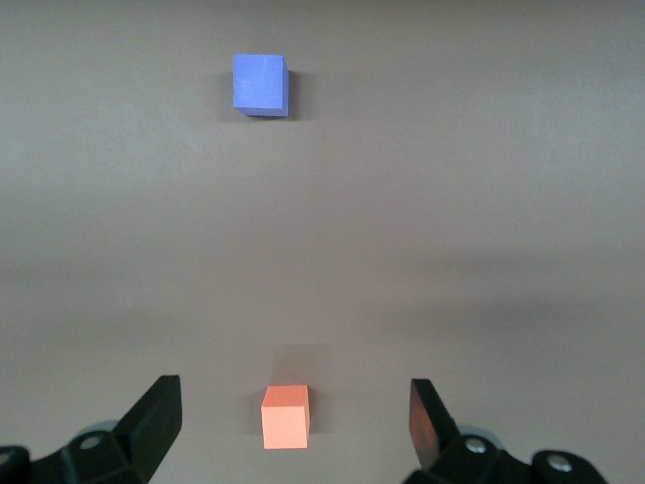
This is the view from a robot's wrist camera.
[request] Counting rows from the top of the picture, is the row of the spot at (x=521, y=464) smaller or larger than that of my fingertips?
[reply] larger
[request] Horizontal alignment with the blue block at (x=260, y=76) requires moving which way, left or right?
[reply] left
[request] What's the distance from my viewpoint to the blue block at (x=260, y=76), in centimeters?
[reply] 45.4
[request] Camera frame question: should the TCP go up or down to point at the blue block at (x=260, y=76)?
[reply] up
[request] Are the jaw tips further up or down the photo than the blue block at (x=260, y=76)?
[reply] down
